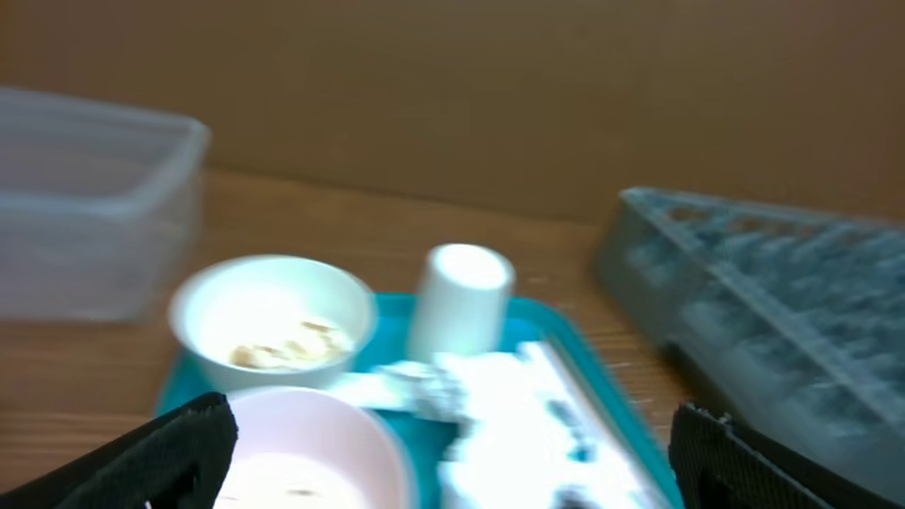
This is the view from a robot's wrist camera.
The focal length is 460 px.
> How much left-right adjustment before the fingers are lined up with the teal tray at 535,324?
[A] right: 74 millimeters
[B] left: 74 millimeters
[A] right: 74 millimeters
> How far off are the gripper fingertips from the small white bowl at 249,297?
[A] 80 millimeters
[B] 149 millimeters
[C] 278 millimeters
[C] 278 millimeters
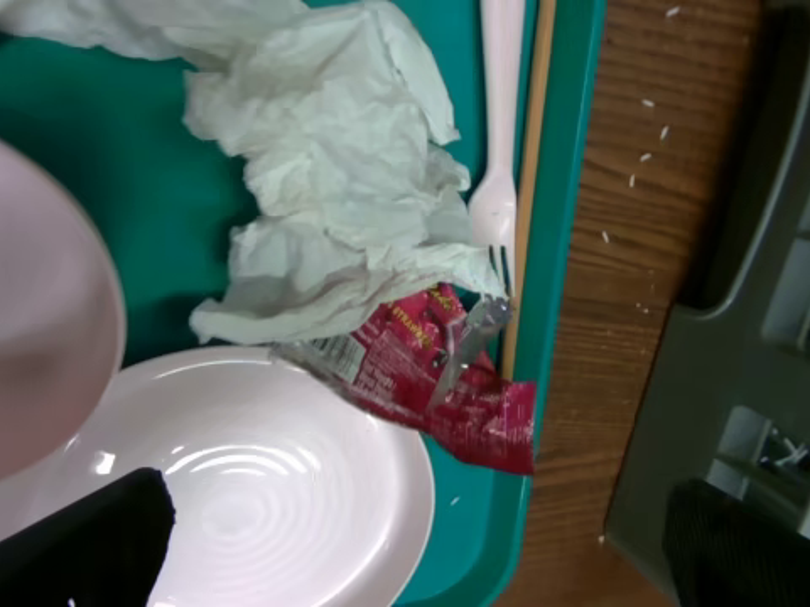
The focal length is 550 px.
> How much left-right adjustment before the fingers are lined up with the teal tray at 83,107?
[A] right: 116 millimeters
[B] left: 116 millimeters
[B] left: 116 millimeters
> How far off are the gripper fingertips from the pink plate at 0,295?
[A] 184 millimeters
[B] 306 millimeters
[A] 184 millimeters
